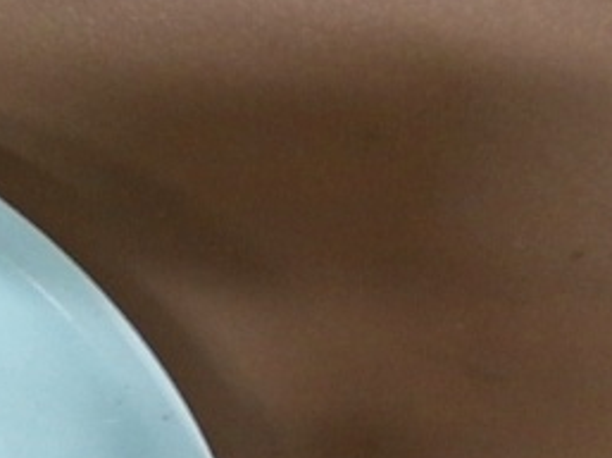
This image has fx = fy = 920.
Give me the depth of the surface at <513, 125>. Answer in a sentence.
The surface at <513, 125> is at a depth of 0.134 meters.

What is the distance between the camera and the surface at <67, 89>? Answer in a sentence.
From the lens, the surface at <67, 89> is about 0.133 meters away.

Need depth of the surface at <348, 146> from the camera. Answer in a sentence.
The camera sees the surface at <348, 146> at a depth of 0.134 meters.

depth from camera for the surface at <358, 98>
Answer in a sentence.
In camera coordinates, the surface at <358, 98> has a depth of 0.133 meters.

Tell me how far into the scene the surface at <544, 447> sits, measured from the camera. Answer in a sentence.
Relative to the camera, the surface at <544, 447> sits at a depth of 0.144 meters.

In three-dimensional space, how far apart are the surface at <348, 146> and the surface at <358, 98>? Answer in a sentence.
Going straight from the surface at <348, 146> to the surface at <358, 98> covers 0.007 meters.

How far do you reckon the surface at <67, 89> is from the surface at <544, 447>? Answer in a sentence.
The 3D distance between the surface at <67, 89> and the surface at <544, 447> comes to 0.090 meters.

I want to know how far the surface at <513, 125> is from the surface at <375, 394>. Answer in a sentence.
As the crow flies, the surface at <513, 125> to the surface at <375, 394> is 0.045 meters.

